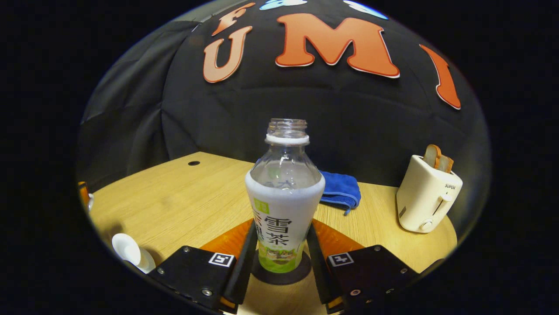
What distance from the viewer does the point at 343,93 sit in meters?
0.302

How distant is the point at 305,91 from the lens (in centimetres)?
34.3

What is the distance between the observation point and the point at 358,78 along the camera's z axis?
0.860 ft

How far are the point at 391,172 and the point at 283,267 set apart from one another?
40.8 cm

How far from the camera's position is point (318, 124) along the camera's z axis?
14.64 inches

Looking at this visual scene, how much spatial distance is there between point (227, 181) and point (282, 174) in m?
0.352

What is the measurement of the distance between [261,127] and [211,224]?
0.357 meters

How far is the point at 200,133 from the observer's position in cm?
60.0

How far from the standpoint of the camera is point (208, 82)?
1.520 ft

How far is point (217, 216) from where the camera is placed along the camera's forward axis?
0.245 meters

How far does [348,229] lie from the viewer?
216 mm

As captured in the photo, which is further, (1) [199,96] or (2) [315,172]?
(1) [199,96]

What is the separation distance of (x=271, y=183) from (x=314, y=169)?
0.031 meters

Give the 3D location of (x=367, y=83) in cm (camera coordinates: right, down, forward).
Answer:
(22.6, -22.9, 25.8)

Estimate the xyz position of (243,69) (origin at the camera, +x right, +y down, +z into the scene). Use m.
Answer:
(-0.128, -0.366, 0.382)

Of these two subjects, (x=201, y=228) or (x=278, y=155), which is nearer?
(x=278, y=155)

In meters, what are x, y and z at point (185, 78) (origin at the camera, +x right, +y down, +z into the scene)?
(-0.526, -0.519, 0.506)

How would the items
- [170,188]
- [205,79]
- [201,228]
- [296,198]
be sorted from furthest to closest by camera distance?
[205,79] → [170,188] → [201,228] → [296,198]

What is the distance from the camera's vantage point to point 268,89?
1.255 feet

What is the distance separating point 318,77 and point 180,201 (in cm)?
51.0

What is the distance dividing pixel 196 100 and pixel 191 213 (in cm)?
58.1

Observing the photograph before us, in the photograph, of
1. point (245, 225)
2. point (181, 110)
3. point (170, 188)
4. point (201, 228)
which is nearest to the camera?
point (245, 225)

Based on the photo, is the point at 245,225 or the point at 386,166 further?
the point at 386,166
